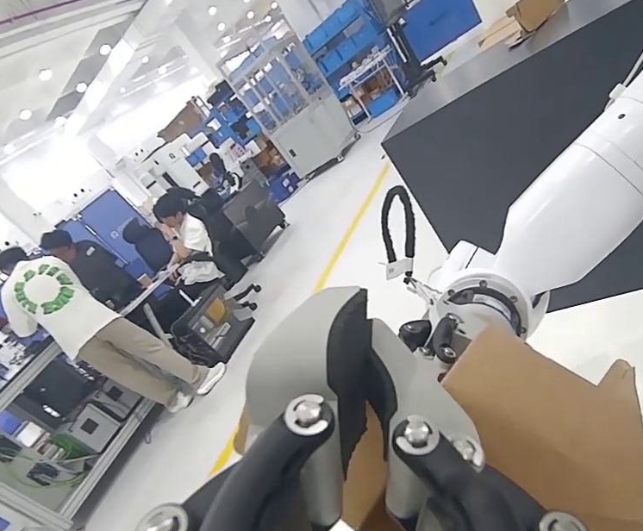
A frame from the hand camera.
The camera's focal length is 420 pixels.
Compared to the carton near (556,451), how much farther from the lens is the spot at (353,276)? Tell me briefly. The gap is 9 feet.
Give me the range from the camera to the spot at (331,152). Tell me briefly. The camera is 20 feet from the spot at (331,152).
In three-dimensional space, how far apart are the spot at (396,128) and the carton near (556,451)? Tell me briefly. 4 feet
How far away from the viewer does the spot at (3,435) sit? Tell me briefly. I'd estimate 8 feet.
The spot at (427,60) is less than 50 feet from camera, true? Yes
How far away from the viewer does the spot at (160,263) sit? Tell me briefly. 12 feet from the camera.
How far is the spot at (396,128) beyond the spot at (552,419) as seen from the camera? Tell me briefly. I'd say 3 feet.
